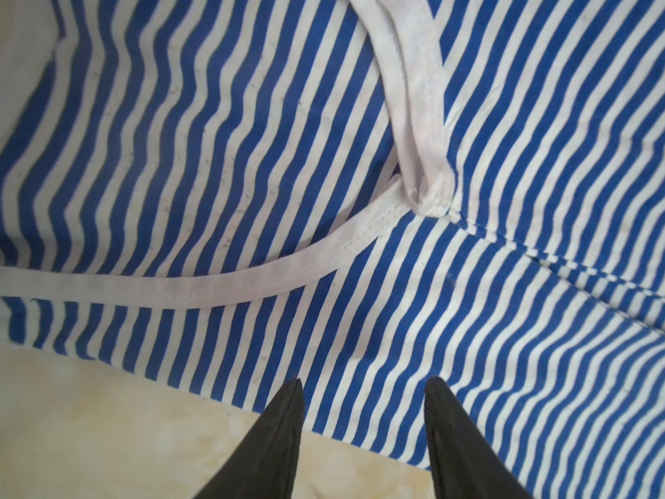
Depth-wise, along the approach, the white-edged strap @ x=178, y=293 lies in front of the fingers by 3.8 cm.
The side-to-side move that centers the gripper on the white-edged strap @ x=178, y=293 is 7.8 cm to the left.
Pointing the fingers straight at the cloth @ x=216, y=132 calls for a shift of 5.4 cm to the left and 7.4 cm up.
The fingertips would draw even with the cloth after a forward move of 5.4 cm.
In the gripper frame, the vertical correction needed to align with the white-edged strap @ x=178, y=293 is 1.3 cm up.
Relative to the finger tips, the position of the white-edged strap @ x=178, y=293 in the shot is higher.
